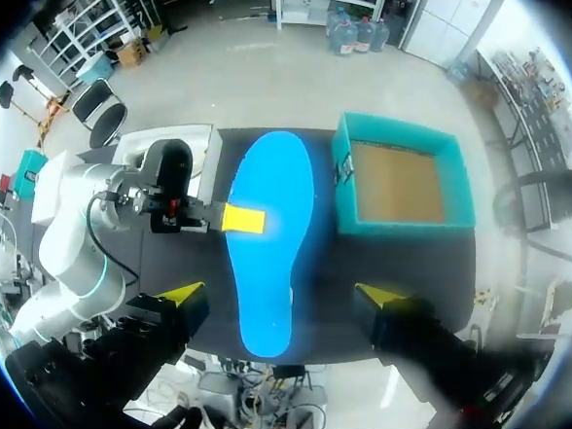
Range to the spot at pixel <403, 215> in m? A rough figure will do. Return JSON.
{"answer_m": 0.6}
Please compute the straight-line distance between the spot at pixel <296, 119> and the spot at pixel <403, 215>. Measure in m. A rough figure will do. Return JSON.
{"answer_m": 1.2}
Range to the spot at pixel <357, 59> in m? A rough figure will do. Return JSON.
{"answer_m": 1.7}
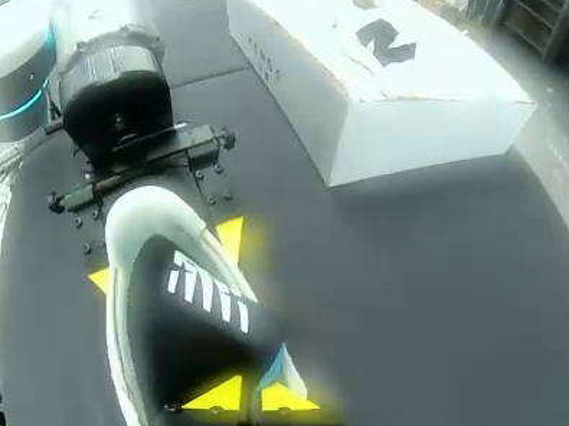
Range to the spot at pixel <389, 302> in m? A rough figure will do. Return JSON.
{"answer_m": 0.2}
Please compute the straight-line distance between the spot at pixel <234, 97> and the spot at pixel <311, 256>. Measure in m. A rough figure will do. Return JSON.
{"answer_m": 0.2}
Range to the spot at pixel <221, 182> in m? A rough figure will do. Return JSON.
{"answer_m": 0.2}
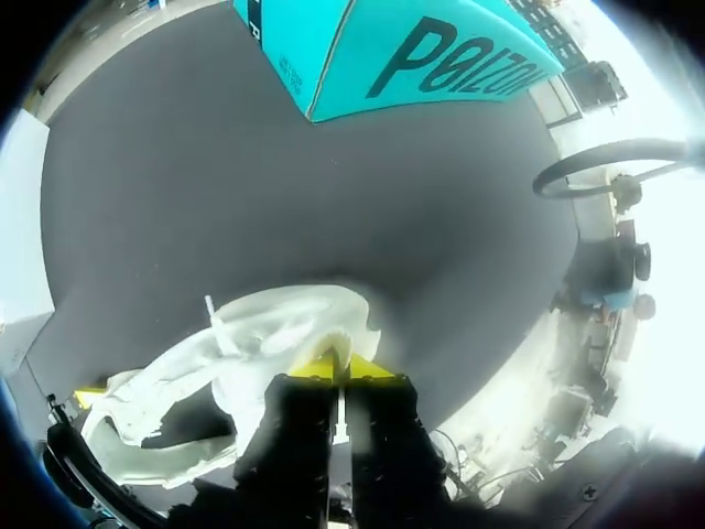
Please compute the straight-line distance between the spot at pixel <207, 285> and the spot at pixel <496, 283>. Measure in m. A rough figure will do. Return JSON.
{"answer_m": 0.3}
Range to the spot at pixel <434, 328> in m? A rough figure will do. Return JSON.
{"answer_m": 0.2}
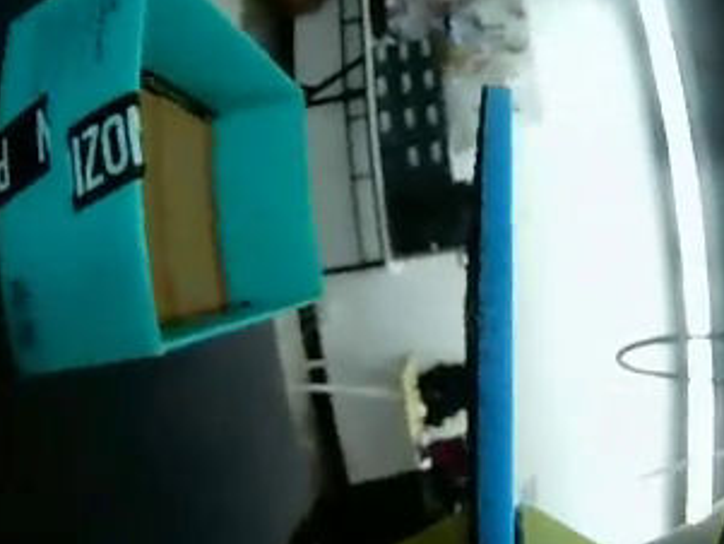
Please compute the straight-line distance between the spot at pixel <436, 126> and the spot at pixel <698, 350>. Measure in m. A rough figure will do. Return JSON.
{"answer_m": 2.0}
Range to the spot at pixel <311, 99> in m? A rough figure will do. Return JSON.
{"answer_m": 3.3}
